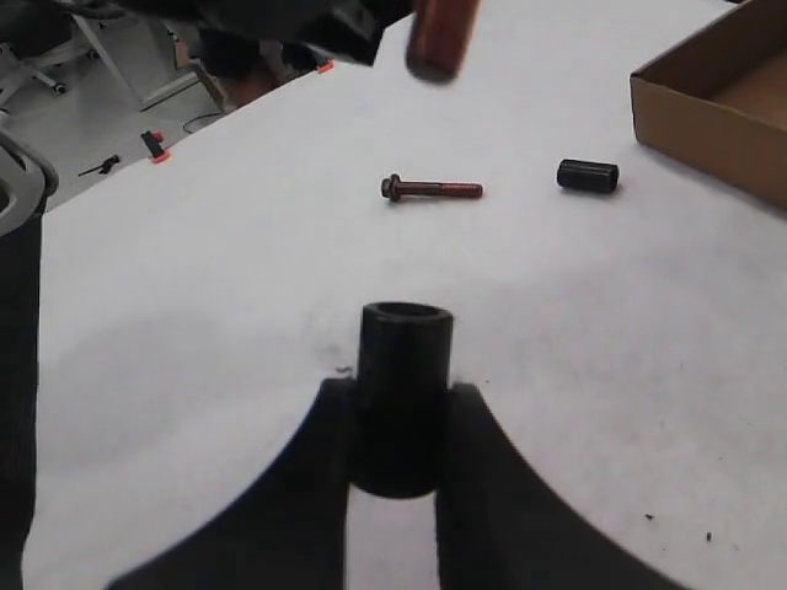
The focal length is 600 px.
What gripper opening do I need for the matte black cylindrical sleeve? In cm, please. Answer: approximately 1.6 cm
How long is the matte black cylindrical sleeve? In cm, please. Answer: approximately 3.5 cm
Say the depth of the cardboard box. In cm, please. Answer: approximately 39.0 cm
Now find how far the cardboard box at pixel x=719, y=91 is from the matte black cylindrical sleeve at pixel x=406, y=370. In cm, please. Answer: approximately 37.3 cm
